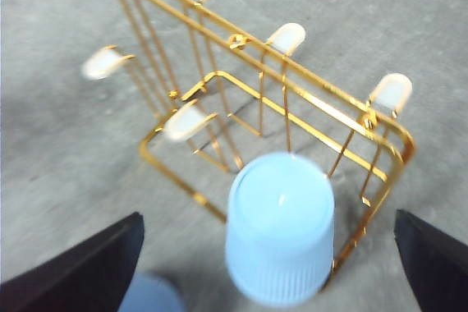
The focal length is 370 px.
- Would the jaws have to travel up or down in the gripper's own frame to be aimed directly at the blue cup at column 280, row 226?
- down
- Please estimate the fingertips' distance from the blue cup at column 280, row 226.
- 6.8 cm
